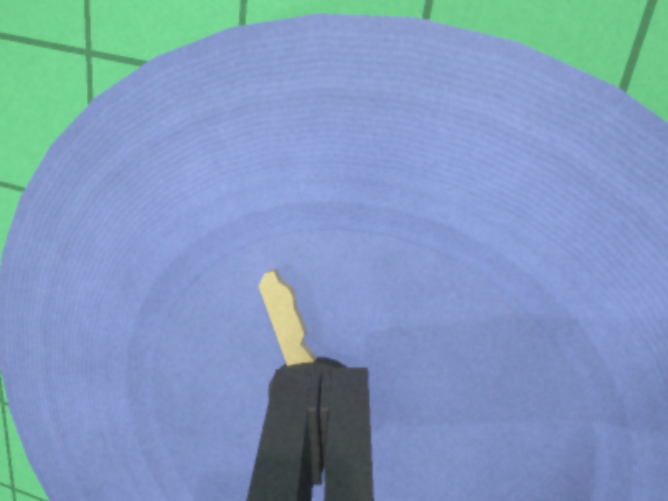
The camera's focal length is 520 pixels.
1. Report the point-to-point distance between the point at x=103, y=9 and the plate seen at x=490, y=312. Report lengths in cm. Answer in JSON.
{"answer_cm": 12.3}
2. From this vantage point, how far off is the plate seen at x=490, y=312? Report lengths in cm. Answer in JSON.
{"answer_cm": 12.5}
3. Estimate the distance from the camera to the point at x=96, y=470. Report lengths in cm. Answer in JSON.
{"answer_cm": 17.9}
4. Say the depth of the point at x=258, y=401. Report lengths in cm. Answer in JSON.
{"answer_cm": 15.7}
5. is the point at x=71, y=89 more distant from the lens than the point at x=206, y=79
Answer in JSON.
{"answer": true}
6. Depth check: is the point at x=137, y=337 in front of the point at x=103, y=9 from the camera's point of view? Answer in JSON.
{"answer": false}
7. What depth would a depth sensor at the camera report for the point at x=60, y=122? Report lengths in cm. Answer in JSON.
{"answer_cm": 15.1}
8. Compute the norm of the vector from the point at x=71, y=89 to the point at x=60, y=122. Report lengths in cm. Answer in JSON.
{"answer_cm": 1.1}
